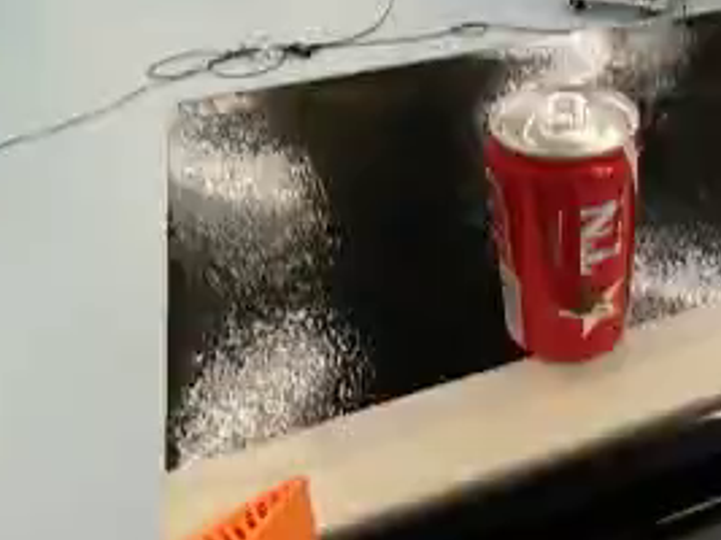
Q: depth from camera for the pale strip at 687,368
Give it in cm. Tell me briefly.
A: In camera coordinates, the pale strip at 687,368 has a depth of 26.0 centimetres.
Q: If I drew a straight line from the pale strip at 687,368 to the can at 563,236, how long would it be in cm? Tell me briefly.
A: The pale strip at 687,368 and the can at 563,236 are 9.0 centimetres apart.
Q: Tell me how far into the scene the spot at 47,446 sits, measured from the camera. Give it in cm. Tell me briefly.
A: The camera sees the spot at 47,446 at a depth of 141.1 centimetres.
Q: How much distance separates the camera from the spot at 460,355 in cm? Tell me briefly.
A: The camera sees the spot at 460,355 at a depth of 31.5 centimetres.
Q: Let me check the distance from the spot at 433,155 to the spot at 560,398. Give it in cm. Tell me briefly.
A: A string stretched from the spot at 433,155 to the spot at 560,398 would measure 24.3 centimetres.
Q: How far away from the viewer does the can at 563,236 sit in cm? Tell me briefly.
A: The depth of the can at 563,236 is 23.8 centimetres.
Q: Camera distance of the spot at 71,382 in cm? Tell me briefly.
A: The camera sees the spot at 71,382 at a depth of 154.4 centimetres.
